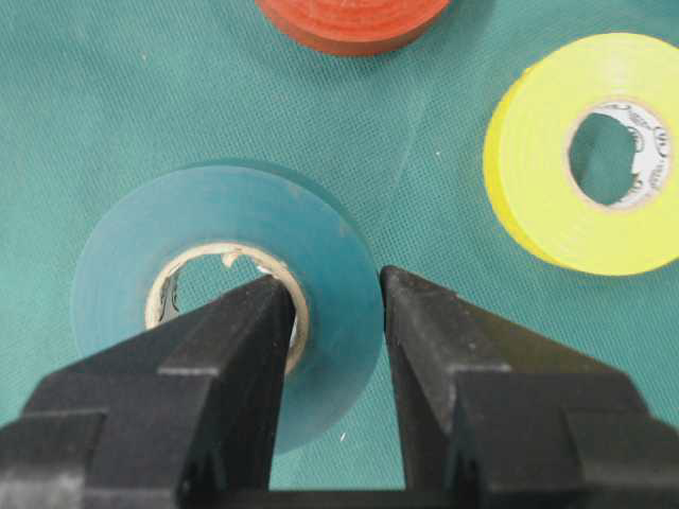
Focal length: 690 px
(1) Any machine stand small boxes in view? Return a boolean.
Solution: false
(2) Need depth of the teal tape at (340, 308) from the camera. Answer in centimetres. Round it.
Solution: 16 cm
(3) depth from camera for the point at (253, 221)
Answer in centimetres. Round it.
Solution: 15 cm
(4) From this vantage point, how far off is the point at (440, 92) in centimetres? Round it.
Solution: 23 cm
